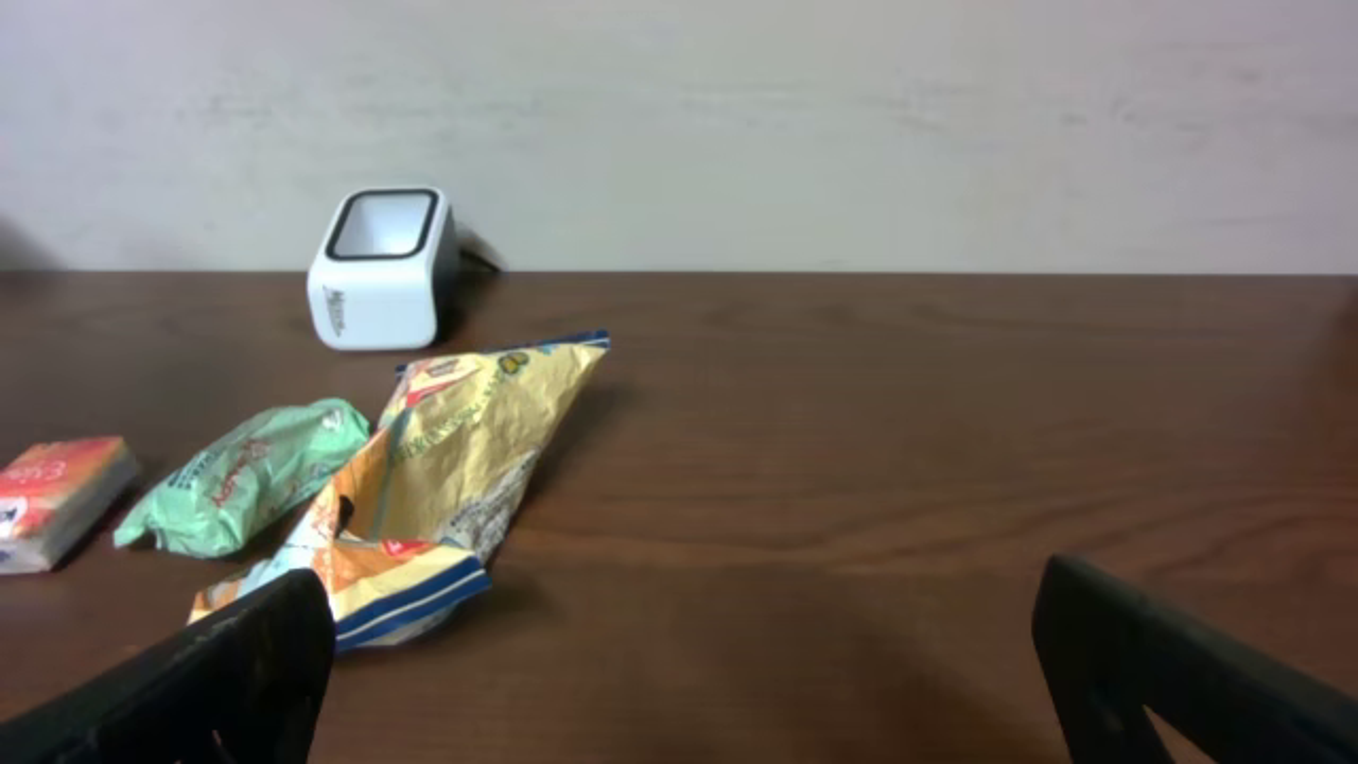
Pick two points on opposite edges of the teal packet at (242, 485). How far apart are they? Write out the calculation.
True span ≈ 4.7 cm
Edge pixels: (213, 445), (271, 523)
Apparent span = √((271 - 213)² + (523 - 445)²) = 97 px
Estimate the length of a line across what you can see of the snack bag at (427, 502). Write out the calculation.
True span ≈ 7.6 cm
Edge pixels: (366, 446), (488, 558)
Apparent span = √((488 - 366)² + (558 - 446)²) = 166 px
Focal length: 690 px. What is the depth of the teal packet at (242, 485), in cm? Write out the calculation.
Distance = focal length · true span / apparent span = 690 · 4.7 / 97 = 33.4 cm
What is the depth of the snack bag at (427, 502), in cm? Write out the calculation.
Distance = focal length · true span / apparent span = 690 · 7.6 / 166 = 31.6 cm
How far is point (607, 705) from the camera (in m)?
0.259
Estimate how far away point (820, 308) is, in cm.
53.6
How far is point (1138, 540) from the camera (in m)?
0.321
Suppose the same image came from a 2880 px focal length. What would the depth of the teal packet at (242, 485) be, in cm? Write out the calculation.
Distance = focal length · true span / apparent span = 2880 · 4.7 / 97 = 139.5 cm
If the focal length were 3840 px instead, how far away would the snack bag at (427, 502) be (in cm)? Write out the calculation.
Distance = focal length · true span / apparent span = 3840 · 7.6 / 166 = 175.8 cm
